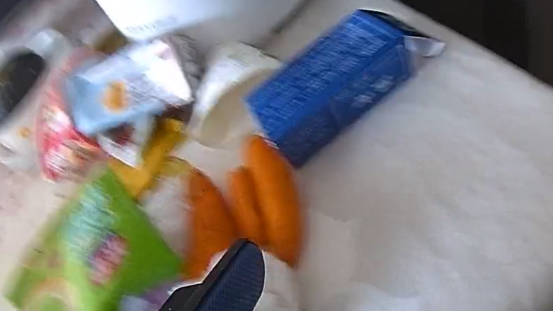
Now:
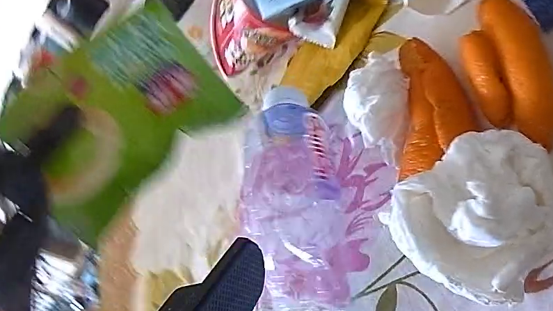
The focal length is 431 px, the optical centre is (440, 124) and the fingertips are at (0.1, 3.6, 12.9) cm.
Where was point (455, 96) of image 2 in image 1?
[224, 220]
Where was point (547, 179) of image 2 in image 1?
[290, 287]
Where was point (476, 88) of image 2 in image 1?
[239, 215]
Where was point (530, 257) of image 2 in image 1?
out of view
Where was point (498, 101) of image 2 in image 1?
[254, 227]
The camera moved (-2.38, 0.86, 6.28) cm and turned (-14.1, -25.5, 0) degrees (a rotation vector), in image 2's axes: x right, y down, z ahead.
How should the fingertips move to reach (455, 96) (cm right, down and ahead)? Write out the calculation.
Same point in image 1: (224, 220)
Lens distortion: too large to triangulate
Estimated depth ≈ 21.5 cm
Right of the camera = (x - centre x) × depth / focal length = (455 - 440) × 21.5 / 431 = 0.7 cm
Down from the camera = (y - centre y) × depth / focal length = (96 - 124) × 21.5 / 431 = -1.4 cm
Offset = (right, down, depth) - fingertips = (0.7, -1.4, 21.5) - (0.1, 3.6, 12.9) = (0.6, -5.0, 8.6) cm
Would the fingertips close on that exact spot? no
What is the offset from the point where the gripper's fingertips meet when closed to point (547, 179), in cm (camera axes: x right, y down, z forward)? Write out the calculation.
Same point in image 1: (290, 287)
Lens distortion: too large to triangulate
Estimated depth ≈ 16.8 cm
Right of the camera = (x - centre x) × depth / focal length = (547 - 440) × 16.8 / 431 = 4.2 cm
Down from the camera = (y - centre y) × depth / focal length = (179 - 124) × 16.8 / 431 = 2.1 cm
Offset = (right, down, depth) - fingertips = (4.2, 2.1, 16.8) - (0.1, 3.6, 12.9) = (4.1, -1.5, 3.9) cm
Would the fingertips close on that exact spot? no
